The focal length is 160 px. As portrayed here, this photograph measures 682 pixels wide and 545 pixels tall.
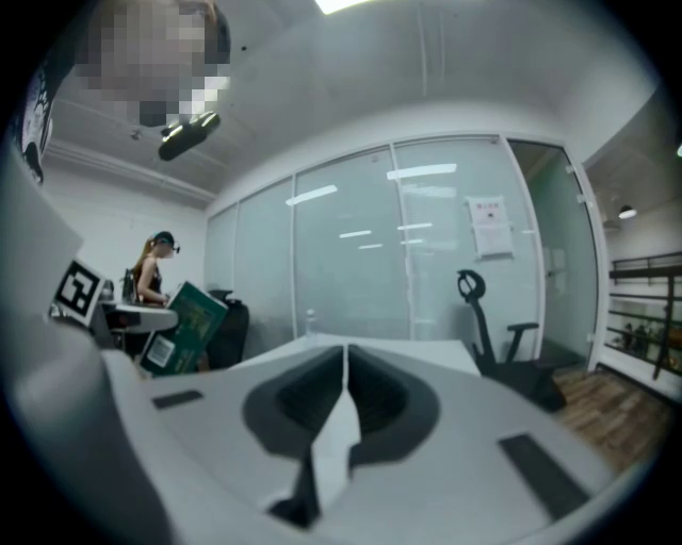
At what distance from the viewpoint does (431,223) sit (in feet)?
3.655

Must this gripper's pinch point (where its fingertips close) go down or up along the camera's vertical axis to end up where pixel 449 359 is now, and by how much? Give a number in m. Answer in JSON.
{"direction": "down", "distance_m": 0.342}

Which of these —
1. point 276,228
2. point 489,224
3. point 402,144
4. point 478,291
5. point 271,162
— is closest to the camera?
point 478,291

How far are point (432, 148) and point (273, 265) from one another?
76.95 inches

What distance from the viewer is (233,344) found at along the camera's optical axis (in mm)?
778

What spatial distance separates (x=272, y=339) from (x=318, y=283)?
899mm

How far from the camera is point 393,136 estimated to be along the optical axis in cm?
124.9

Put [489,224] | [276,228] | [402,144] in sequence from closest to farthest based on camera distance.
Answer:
[489,224], [402,144], [276,228]

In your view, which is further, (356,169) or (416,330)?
(356,169)

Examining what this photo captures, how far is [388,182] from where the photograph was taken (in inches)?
49.19

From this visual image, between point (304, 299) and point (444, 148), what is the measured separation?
1.909 metres

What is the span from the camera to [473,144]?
0.960 metres

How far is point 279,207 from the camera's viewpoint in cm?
169.5

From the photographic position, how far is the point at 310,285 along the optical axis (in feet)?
4.853

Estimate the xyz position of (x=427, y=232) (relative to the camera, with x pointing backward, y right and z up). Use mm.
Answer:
(-1122, 630, 293)

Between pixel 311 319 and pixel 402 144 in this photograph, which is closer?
pixel 311 319

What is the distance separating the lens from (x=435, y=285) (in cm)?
108.6

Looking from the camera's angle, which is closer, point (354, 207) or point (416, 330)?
point (416, 330)

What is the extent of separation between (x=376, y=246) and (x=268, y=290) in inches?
49.95

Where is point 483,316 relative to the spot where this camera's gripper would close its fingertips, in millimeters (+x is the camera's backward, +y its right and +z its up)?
(-448, 608, -147)

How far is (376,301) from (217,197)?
3.278m

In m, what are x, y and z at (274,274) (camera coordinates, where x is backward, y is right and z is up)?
(-1.661, -0.774, -0.035)

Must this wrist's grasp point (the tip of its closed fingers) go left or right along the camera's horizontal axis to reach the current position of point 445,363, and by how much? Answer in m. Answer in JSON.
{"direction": "right", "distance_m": 0.436}

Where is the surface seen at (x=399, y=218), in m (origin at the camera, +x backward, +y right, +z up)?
(-1.207, 0.431, 0.418)

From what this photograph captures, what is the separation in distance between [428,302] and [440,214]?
2.239 feet

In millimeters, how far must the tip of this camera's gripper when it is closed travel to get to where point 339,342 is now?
930

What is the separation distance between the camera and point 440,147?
107.9cm
